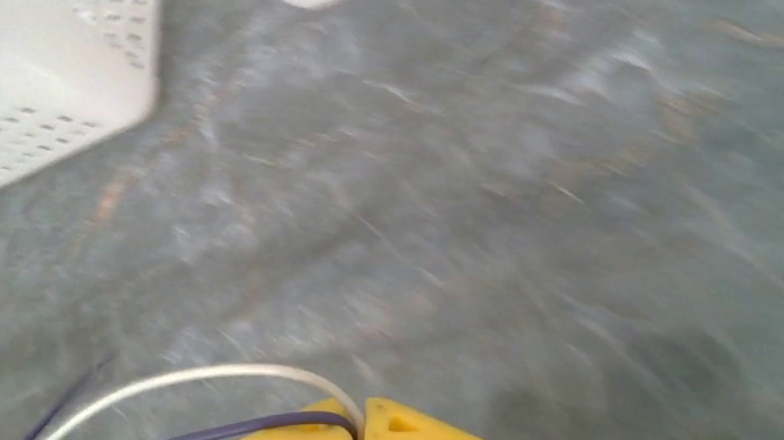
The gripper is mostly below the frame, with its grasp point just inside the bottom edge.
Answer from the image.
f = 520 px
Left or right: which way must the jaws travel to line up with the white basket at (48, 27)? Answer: left
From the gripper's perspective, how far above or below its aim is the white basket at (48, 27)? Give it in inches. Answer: up by 2
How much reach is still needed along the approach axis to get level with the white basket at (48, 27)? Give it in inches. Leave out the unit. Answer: 4
